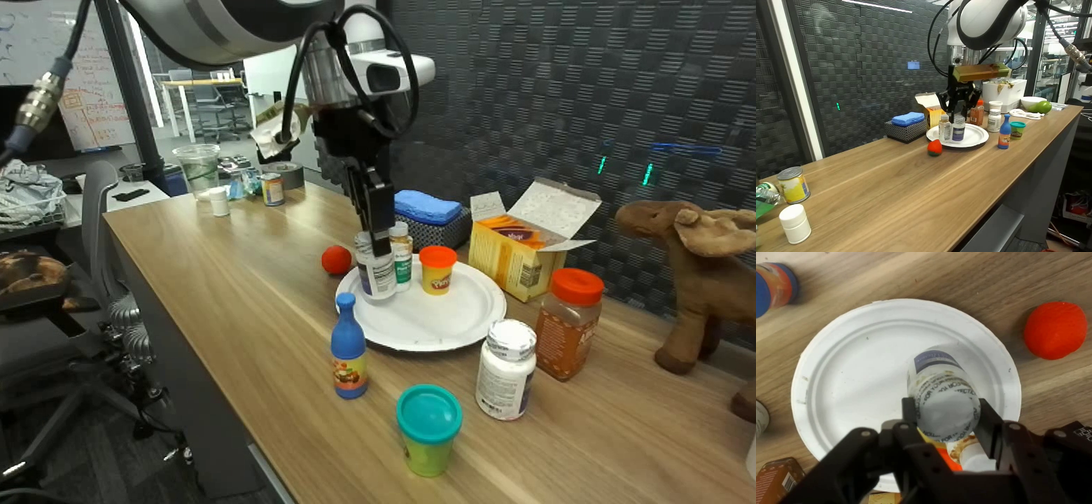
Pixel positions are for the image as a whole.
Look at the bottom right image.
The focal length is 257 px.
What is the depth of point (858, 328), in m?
0.21
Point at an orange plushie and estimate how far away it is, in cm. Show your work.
Position in the image: (1056, 331)
Opposite edges: (1056, 301), (1056, 359)
Apparent span = 359 - 301 = 58 px
Real span ~ 4.4 cm
Depth = focal length * real span / apparent span = 257 * 4.4 / 58 = 19.5 cm
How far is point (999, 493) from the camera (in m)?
0.09
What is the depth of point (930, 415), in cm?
15.1
